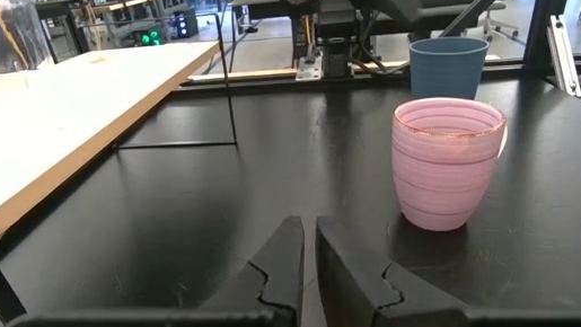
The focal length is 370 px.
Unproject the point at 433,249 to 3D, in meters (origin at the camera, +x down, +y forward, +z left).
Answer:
(0.075, 0.317, -0.123)

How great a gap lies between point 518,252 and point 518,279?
0.033 meters

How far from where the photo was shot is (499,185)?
39.4 centimetres

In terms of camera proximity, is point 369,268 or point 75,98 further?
point 75,98

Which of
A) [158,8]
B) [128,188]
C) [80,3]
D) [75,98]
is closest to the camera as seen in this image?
[75,98]

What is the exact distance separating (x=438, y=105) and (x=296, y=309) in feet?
1.062

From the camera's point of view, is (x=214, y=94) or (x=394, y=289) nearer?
(x=394, y=289)

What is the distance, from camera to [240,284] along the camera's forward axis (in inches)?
2.56

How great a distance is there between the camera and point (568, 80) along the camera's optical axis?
61.0 cm

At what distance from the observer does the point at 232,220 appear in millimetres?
377

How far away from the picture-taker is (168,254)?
0.338 m

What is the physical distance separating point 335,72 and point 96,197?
1.649 ft

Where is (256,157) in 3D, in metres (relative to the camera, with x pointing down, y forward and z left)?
(-0.008, 0.499, 0.047)

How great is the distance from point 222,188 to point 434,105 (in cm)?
24.8

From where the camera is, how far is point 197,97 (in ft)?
2.475

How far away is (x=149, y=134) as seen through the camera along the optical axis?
597mm

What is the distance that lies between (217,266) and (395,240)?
0.528 feet

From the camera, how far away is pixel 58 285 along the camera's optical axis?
0.311 m

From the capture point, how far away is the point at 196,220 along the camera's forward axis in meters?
0.382

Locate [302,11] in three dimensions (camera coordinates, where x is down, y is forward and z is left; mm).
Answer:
(-146, 355, -11)

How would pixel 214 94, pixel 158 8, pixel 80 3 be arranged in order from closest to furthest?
pixel 214 94, pixel 80 3, pixel 158 8

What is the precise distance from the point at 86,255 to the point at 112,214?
0.066m

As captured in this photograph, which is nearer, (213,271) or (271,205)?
(213,271)
